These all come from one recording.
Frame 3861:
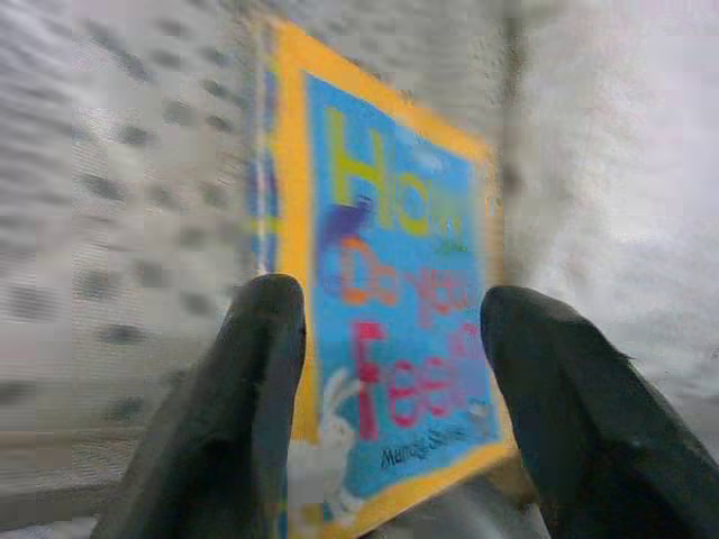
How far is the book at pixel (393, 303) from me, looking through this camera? About 0.206 m.
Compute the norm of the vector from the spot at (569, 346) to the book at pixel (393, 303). About 0.135 m.
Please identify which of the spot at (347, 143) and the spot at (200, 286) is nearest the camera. The spot at (200, 286).
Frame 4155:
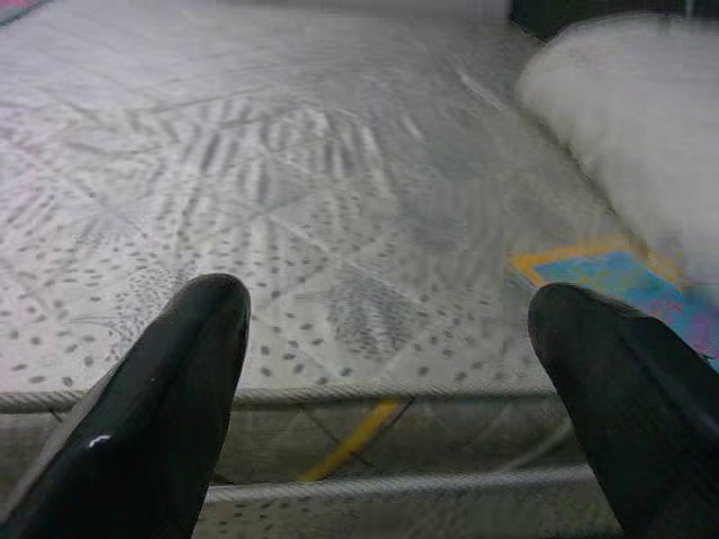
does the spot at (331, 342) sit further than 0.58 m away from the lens No.
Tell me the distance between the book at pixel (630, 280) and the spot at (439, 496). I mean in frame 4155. About 0.278 m.
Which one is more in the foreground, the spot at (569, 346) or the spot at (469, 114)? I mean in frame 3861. The spot at (569, 346).
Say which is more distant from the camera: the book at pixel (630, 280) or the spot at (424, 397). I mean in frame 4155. The book at pixel (630, 280).
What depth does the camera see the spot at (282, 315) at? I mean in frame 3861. About 0.080 m.
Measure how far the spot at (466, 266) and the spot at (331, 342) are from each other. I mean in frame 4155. About 0.167 m.
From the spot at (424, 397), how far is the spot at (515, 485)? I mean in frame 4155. About 0.113 m.
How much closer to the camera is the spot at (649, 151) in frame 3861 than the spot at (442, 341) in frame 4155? 0.059 m.
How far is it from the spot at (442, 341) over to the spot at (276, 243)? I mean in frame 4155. About 0.184 m.
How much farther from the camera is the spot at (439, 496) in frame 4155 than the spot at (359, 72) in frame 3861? 0.142 m.
